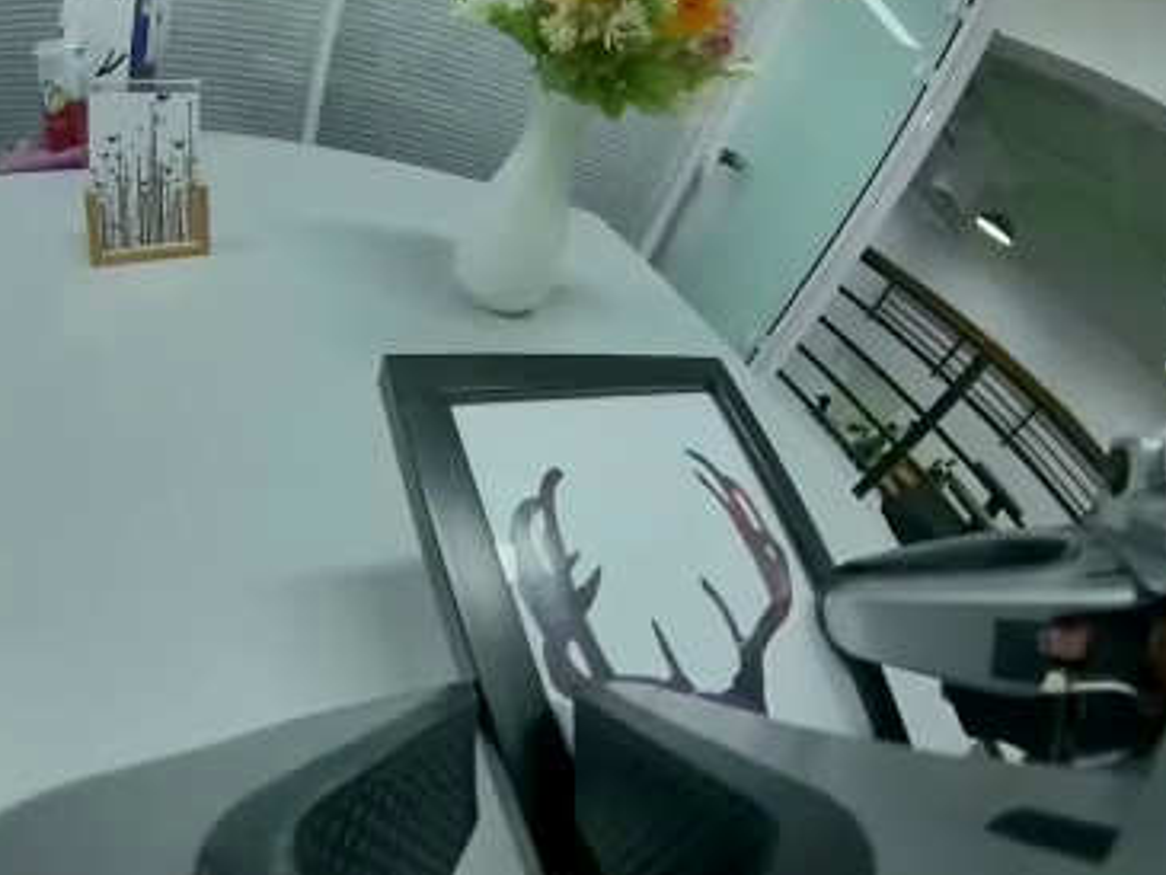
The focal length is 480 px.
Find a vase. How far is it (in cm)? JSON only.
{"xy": [525, 212], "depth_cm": 39.0}
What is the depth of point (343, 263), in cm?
41.6
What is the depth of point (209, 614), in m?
0.17
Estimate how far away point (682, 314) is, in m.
0.63
